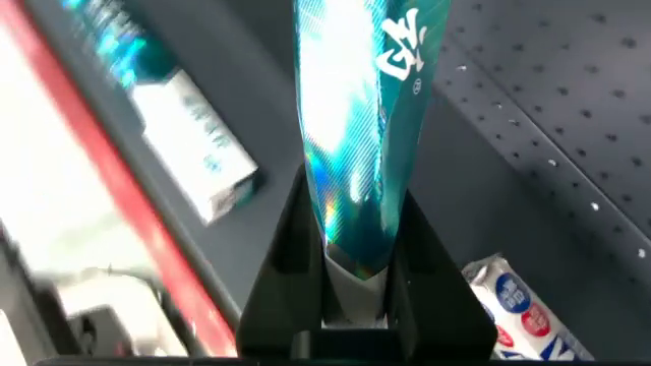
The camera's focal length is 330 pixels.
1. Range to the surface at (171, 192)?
~0.256 m.
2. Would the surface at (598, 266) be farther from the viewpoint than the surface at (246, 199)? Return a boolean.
True
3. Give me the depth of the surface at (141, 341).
~0.827 m.
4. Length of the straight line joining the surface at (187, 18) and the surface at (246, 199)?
~0.206 m.
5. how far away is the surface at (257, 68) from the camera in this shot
~0.320 m.
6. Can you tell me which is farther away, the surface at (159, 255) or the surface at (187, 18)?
The surface at (187, 18).
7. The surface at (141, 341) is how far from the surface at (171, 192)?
~0.767 m.
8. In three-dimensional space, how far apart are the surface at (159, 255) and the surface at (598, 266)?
~0.384 m.
